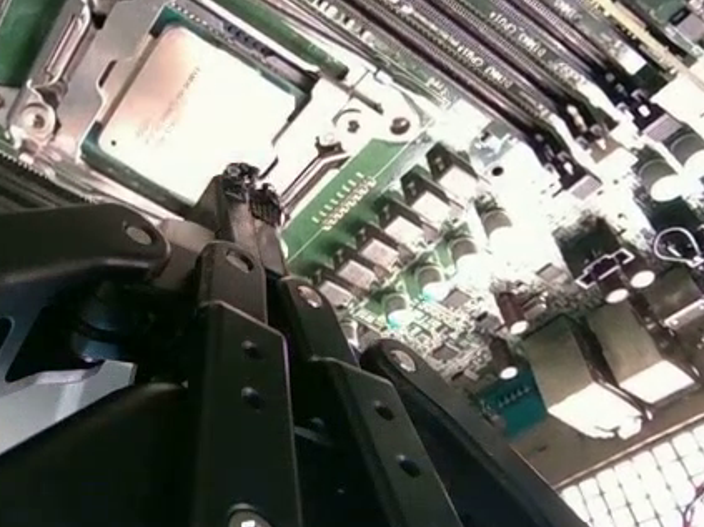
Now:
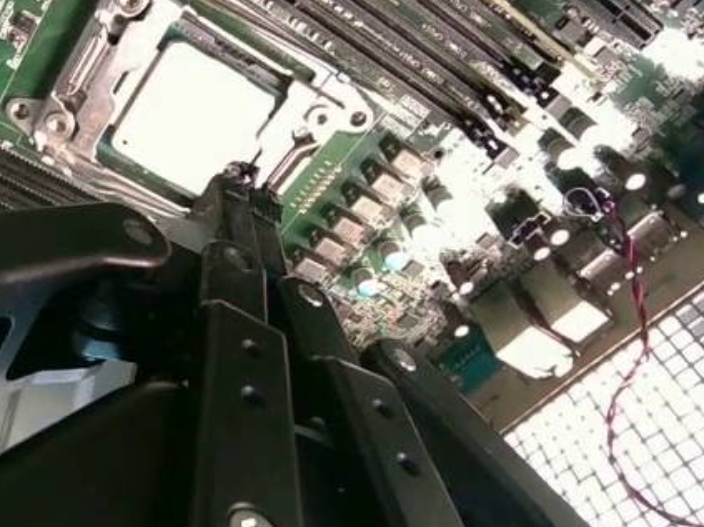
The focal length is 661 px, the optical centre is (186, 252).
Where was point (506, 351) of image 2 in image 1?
[563, 407]
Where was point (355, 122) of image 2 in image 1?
[395, 129]
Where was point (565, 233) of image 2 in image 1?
[650, 274]
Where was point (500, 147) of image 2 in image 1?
[577, 172]
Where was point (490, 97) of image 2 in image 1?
[570, 107]
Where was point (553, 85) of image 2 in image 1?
[657, 98]
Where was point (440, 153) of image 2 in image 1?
[499, 170]
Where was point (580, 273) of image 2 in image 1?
[663, 321]
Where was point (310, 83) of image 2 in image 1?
[341, 82]
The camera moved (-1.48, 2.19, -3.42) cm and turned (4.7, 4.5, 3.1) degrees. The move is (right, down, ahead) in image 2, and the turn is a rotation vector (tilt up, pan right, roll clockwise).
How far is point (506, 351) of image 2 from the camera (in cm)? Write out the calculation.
Match in image 1: (563, 407)
Lens distortion: small
Without the rotation = (563, 407) rotated by (-4.7, -4.5, -3.1) degrees = (513, 439)
Shift in y = 439 − 351 = 88 px
Pixels from centre = 439 − 252 = 187 px
Depth = (focal length × move down − pixels from centre × move ahead) ÷ shift = (661 × 2.19 − 187 × (-3.42)) ÷ 88 = (1447.59 − (-639.54)) ÷ 88 = 2087.13 ÷ 88 = 23.7 cm
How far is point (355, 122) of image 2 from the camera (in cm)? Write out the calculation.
Match in image 1: (395, 129)
Lens distortion: small
Without the rotation = (395, 129) rotated by (-4.7, -4.5, -3.1) degrees = (332, 177)
Shift in y = 177 − 122 = 55 px
Pixels from centre = 177 − 252 = -75 px
Depth = (focal length × move down − pixels from centre × move ahead) ÷ shift = (661 × 2.19 − (-75) × (-3.42)) ÷ 55 = (1447.59 − 256.5) ÷ 55 = 1191.09 ÷ 55 = 21.7 cm
